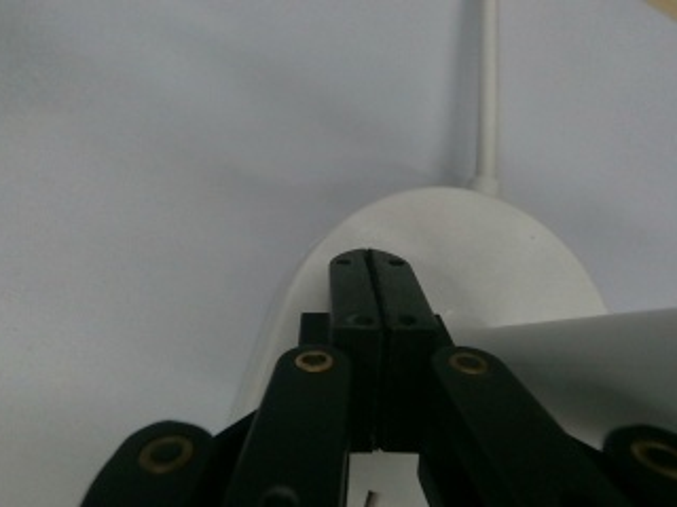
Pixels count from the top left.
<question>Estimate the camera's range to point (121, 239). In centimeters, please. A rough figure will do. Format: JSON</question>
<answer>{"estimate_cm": 14}</answer>
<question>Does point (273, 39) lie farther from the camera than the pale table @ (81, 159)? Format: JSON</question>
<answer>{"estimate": true}</answer>
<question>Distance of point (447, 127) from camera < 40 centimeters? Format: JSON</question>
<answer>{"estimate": true}</answer>
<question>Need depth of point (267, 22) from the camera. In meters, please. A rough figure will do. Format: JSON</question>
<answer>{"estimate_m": 0.17}</answer>
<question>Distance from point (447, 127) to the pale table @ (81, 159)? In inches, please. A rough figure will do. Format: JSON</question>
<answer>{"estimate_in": 5}</answer>
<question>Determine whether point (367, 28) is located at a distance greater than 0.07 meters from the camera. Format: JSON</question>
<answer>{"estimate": true}</answer>
